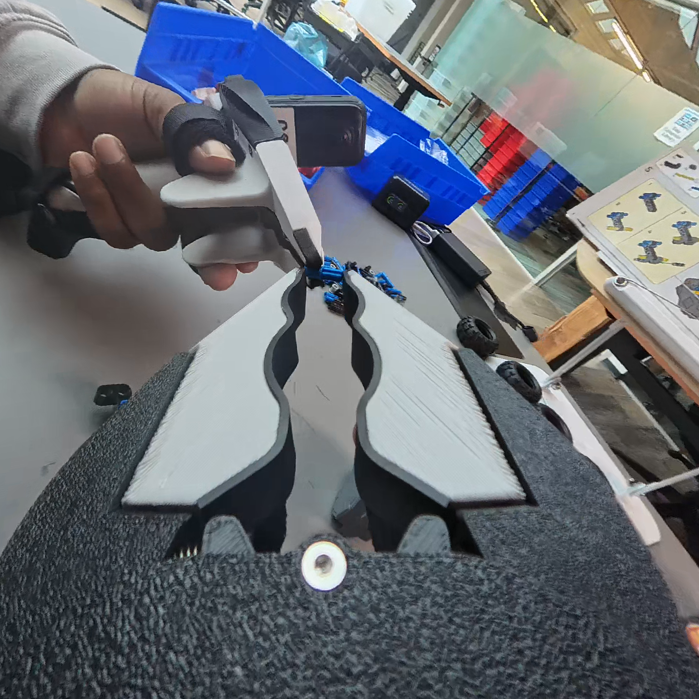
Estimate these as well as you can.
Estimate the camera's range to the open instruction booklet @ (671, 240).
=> 399mm
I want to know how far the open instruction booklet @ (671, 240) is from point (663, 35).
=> 5060mm
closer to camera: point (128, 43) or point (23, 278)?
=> point (23, 278)
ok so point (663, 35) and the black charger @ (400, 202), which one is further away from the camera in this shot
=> point (663, 35)
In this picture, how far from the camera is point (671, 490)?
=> 2101mm
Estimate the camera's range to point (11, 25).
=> 188mm
